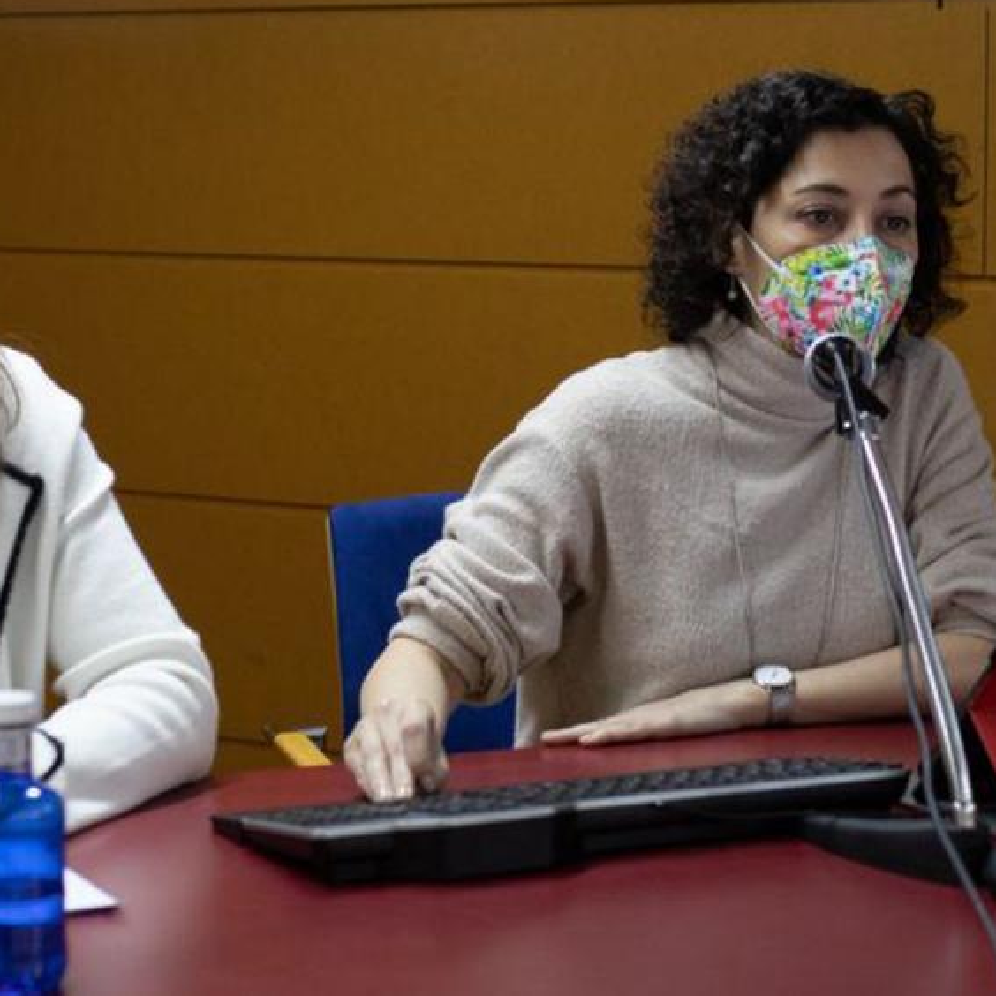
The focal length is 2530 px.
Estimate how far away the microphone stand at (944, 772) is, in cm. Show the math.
Opposite edges: (869, 353), (862, 863)
Real size ≈ 36.2 cm
Apparent size = √((869 - 862)² + (863 - 353)²) = 510 px
Distance from the camera = focal length × real size / apparent size = 2530 × 36.2 / 510 = 179.6 cm
